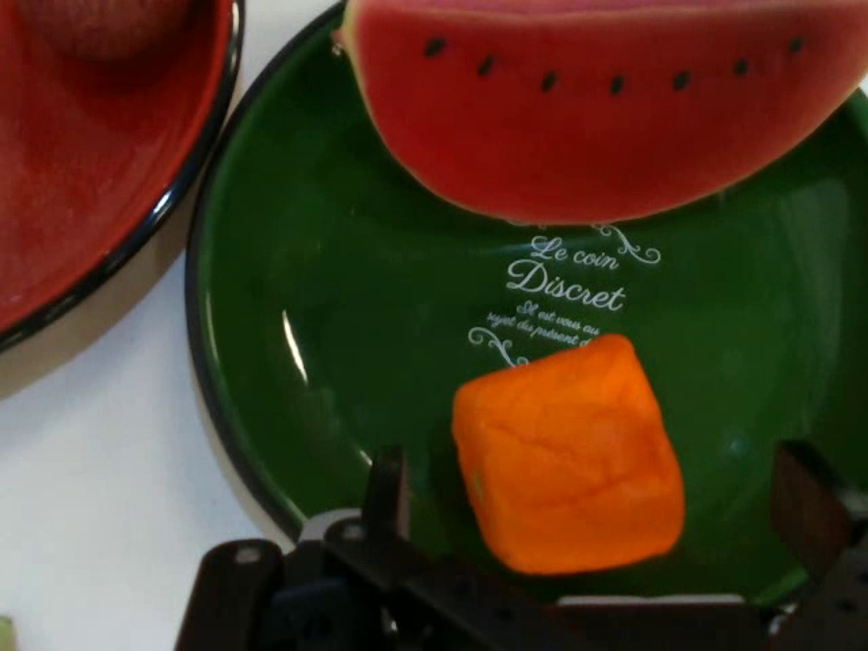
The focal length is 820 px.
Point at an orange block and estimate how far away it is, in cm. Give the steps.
Position in the image: (570, 456)
Edge pixels: (534, 363), (603, 570)
Apparent size = sqrt((603 - 534)**2 + (570 - 363)**2) = 218 px
Physical size ~ 5.7 cm
Depth = focal length * physical size / apparent size = 820 * 5.7 / 218 = 21.4 cm
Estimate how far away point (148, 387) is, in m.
0.263
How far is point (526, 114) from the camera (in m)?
0.235
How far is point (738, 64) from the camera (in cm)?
22.3
